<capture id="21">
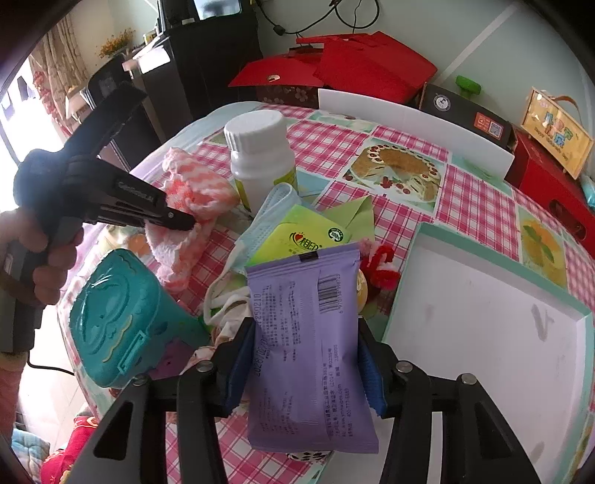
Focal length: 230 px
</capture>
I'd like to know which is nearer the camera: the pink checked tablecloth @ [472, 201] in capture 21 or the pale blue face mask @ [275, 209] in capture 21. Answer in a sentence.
Pretty sure it's the pale blue face mask.
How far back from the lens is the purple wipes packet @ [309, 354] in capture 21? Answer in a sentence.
I'd estimate 9.1 cm.
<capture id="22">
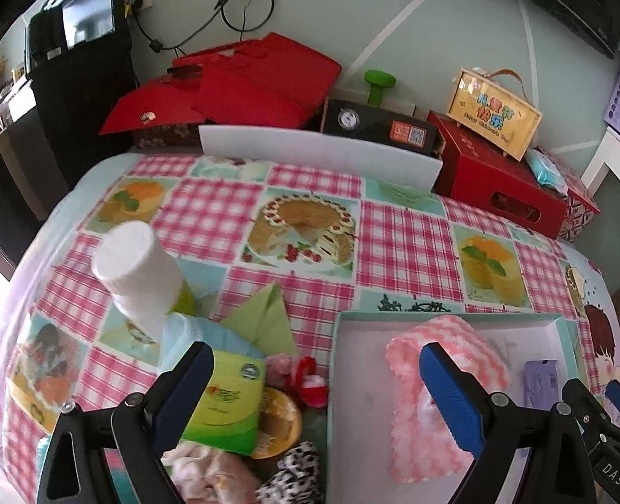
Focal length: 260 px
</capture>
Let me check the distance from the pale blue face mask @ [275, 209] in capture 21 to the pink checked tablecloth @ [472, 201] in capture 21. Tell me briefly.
approx 24.1 cm
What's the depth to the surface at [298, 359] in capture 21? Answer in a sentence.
I'd say 9.1 cm.
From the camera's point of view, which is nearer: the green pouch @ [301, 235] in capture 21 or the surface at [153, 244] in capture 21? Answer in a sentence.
The closer one is the green pouch @ [301, 235] in capture 21.
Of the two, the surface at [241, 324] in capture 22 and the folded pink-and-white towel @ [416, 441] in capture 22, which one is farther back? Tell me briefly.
The surface at [241, 324] in capture 22.
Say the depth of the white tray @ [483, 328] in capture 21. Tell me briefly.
Roughly 14.3 cm.
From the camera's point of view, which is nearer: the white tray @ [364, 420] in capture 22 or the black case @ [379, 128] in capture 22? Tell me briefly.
the white tray
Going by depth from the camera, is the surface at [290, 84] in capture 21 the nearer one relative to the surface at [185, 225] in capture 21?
No
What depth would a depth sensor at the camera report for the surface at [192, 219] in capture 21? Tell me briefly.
17.5 cm or so.
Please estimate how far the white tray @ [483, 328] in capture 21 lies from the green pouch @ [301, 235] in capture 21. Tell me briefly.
Around 17.1 cm.
